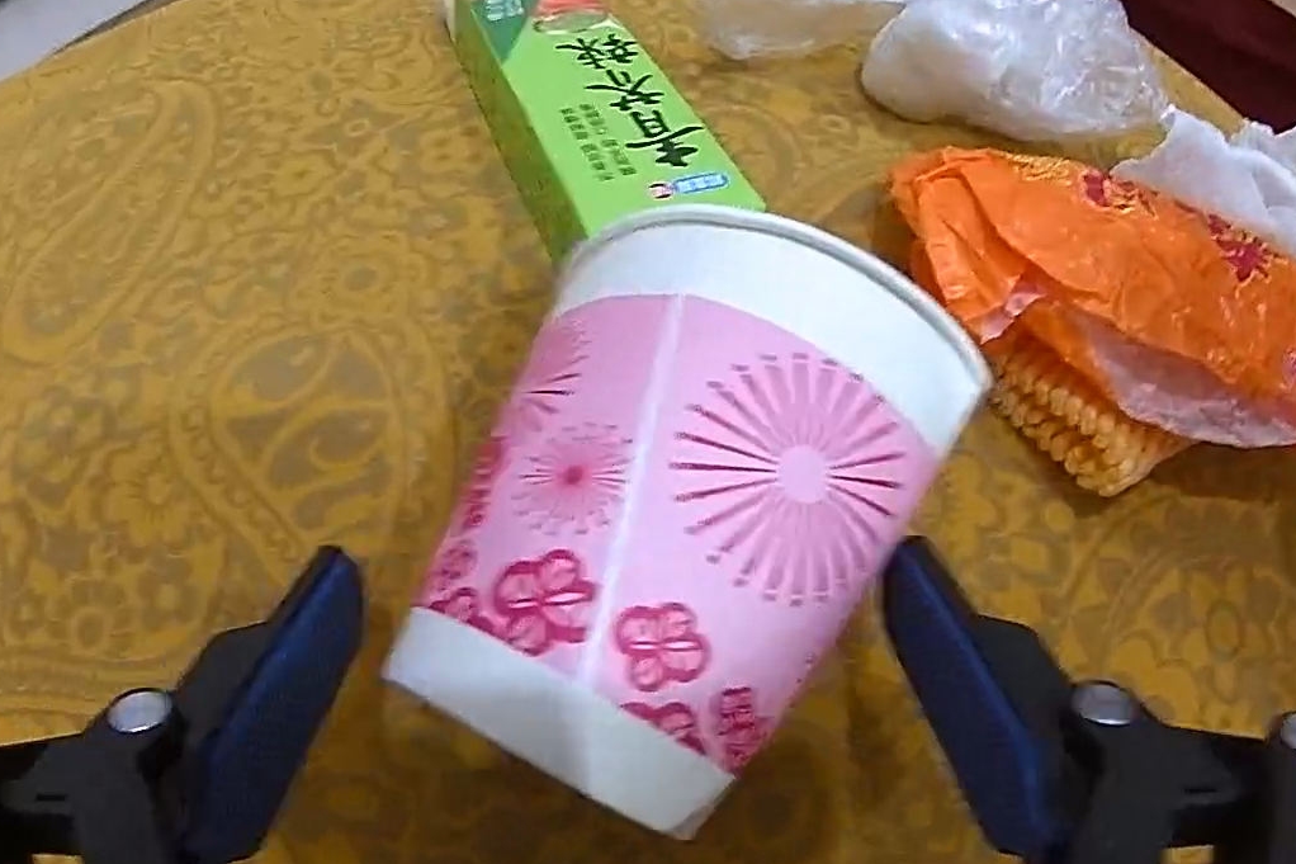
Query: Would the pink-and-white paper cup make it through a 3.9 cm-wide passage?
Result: Nope
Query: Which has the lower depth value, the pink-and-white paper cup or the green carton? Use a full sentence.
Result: In this photo, of the pink-and-white paper cup and the green carton, the one closer to the camera is the pink-and-white paper cup.
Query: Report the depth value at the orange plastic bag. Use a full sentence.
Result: The orange plastic bag has a depth from the camera of 13.0 cm.
